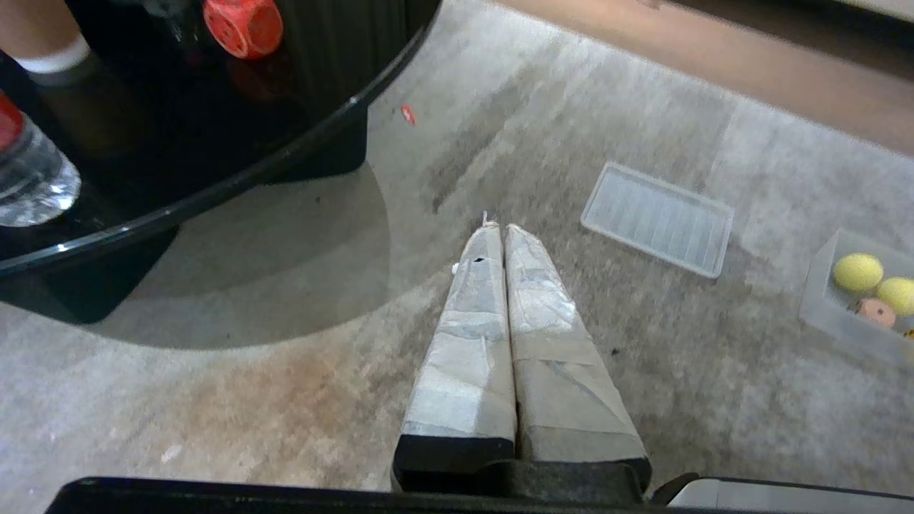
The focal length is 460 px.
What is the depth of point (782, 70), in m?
1.178
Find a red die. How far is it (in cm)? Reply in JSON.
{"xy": [242, 24], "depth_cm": 40.6}
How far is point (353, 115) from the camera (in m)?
0.414
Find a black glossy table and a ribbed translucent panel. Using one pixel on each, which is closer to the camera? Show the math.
Black glossy table: at (235, 171), depth ≈ 36.2 cm
Ribbed translucent panel: at (656, 218), depth ≈ 89.6 cm
Compare the depths: 36.2 < 89.6
Closer: black glossy table
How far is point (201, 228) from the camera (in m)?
0.852
